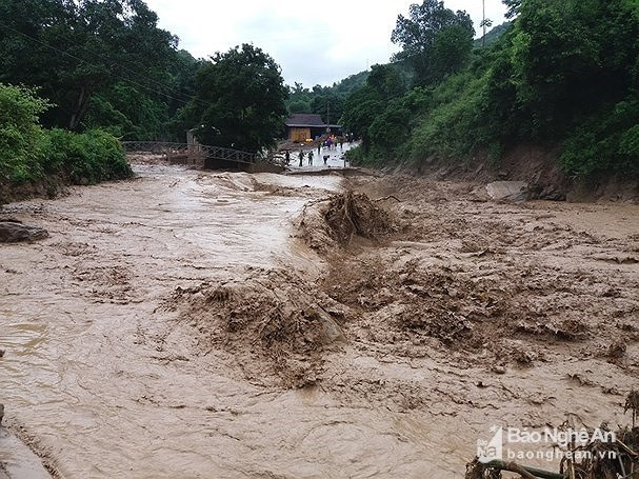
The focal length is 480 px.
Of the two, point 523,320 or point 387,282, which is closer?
point 523,320

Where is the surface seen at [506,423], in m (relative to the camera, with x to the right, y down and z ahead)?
(1.91, 1.87, 4.88)

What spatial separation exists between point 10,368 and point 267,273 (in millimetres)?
3876

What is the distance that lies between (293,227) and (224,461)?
8870 millimetres

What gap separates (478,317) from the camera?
290 inches

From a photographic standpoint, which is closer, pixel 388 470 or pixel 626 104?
pixel 388 470

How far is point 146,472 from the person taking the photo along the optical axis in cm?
395

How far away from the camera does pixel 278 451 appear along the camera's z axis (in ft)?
14.4

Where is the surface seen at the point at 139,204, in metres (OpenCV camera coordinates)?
(-6.81, -1.31, 18.16)

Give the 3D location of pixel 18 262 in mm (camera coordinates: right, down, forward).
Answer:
(-5811, 447, 9266)

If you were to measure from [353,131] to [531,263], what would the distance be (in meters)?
33.5

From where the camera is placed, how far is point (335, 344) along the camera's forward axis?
6551 mm

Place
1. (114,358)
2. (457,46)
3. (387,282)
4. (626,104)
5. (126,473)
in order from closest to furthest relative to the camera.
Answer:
1. (126,473)
2. (114,358)
3. (387,282)
4. (626,104)
5. (457,46)

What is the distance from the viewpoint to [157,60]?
3020 cm

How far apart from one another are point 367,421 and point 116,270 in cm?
614

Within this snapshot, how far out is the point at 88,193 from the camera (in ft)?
65.1

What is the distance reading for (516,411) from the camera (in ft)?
16.6

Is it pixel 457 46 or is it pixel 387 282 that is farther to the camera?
pixel 457 46

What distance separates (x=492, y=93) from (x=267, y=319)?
20552 mm

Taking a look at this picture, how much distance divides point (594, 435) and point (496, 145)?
23.1 m

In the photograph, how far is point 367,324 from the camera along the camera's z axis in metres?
7.30

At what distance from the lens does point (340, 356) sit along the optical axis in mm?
6230

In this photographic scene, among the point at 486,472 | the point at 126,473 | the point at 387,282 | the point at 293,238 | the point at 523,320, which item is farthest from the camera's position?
the point at 293,238
